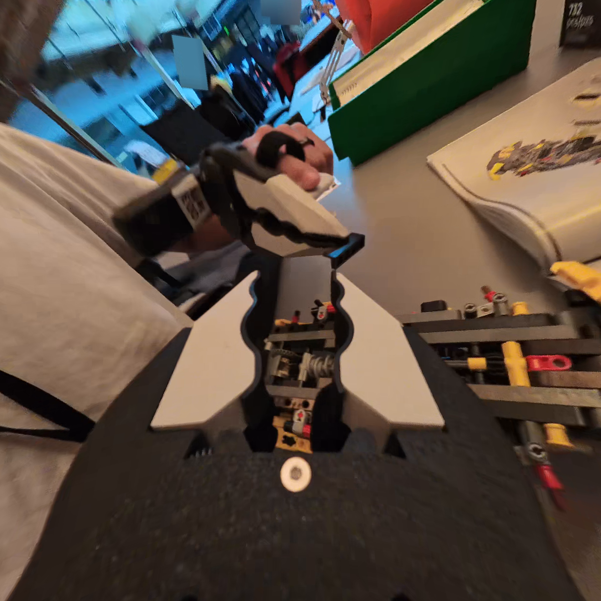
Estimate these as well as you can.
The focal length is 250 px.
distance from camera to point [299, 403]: 18.4 centimetres
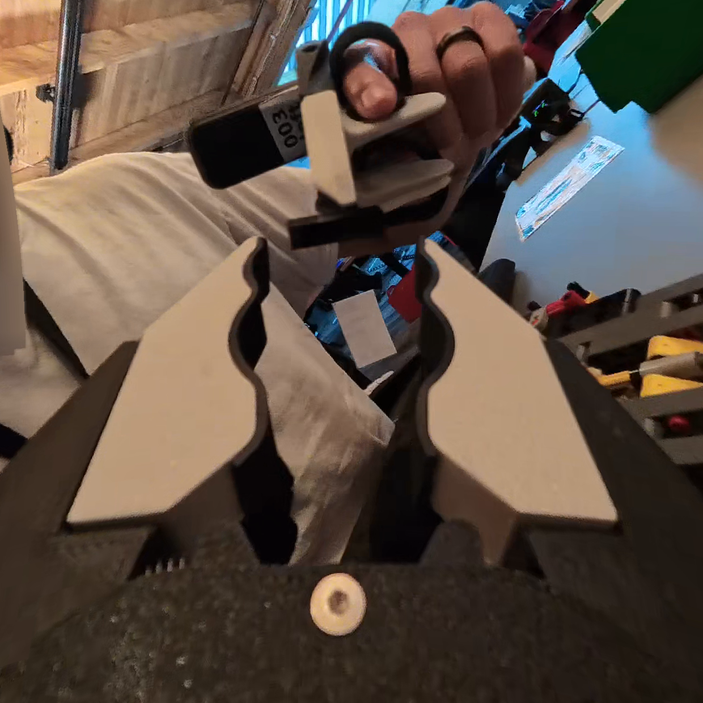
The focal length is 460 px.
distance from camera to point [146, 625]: 5.2 centimetres
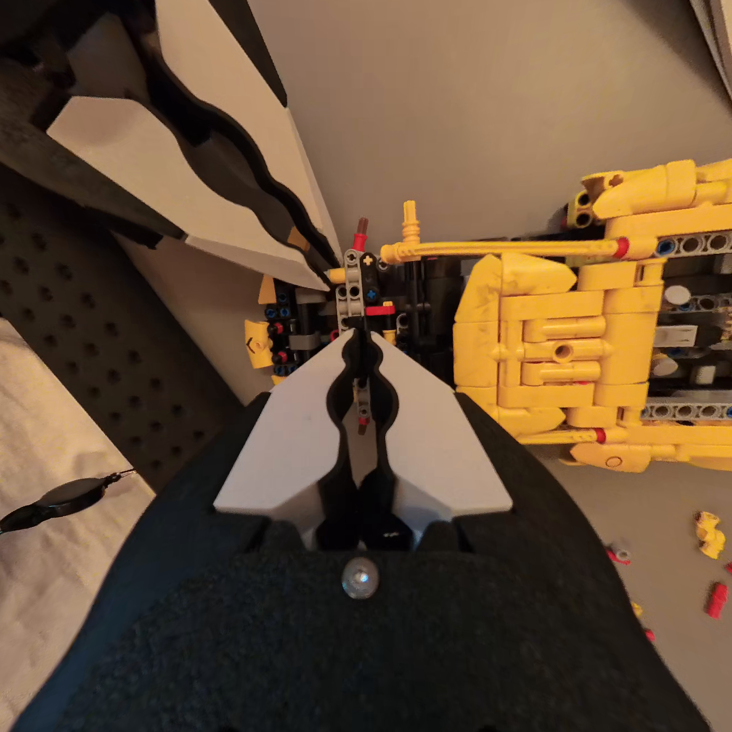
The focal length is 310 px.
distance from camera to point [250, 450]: 7.7 centimetres
